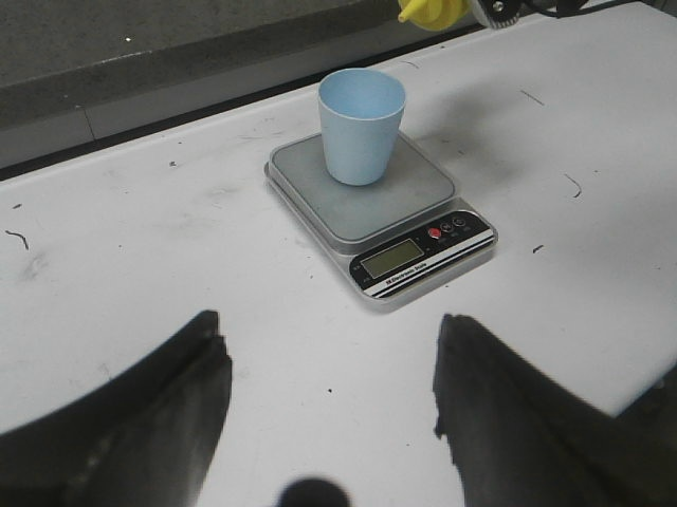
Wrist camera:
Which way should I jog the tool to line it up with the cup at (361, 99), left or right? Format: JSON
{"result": "right"}
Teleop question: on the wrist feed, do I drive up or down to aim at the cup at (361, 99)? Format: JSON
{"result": "up"}
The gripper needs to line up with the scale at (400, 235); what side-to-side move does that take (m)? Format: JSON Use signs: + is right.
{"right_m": 0.059}
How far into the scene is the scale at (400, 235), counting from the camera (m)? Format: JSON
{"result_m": 0.457}
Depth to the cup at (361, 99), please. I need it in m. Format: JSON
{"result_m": 0.463}
